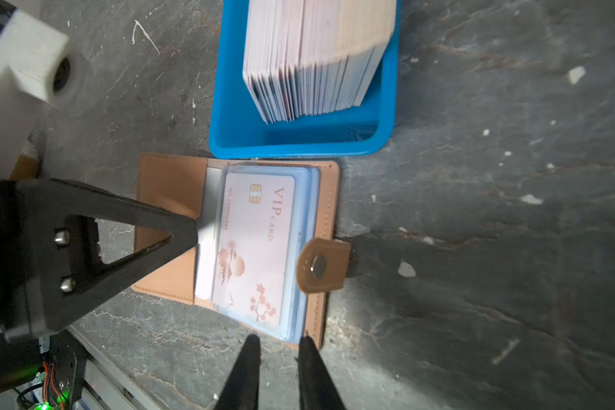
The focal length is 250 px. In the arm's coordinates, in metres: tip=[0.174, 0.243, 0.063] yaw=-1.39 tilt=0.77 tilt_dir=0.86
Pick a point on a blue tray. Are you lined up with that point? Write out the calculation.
Blue tray: at (300, 150)
Where the gripper would land, going straight down: (332, 310)
Gap right in the picture ~ 0.000 m
Gap up in the picture ~ 0.077 m
Picture right, in the arm's axes = (cos(yaw), sin(yaw)) = (cos(-1.39), sin(-1.39)) = (0.180, -0.984)
Picture up, in the arm's axes = (-sin(yaw), cos(yaw)) = (0.984, 0.180)
Move = gap right * picture right + gap up * picture up = 0.000 * (0.180, -0.984) + 0.077 * (0.984, 0.180) = (0.076, 0.014) m
Target = tip + move = (0.174, 0.243) + (0.076, 0.014) = (0.250, 0.257) m
Length of the move = sqrt(0.076**2 + 0.014**2) = 0.077 m
Lined up (within 0.02 m)? 0.077 >= 0.02, so no
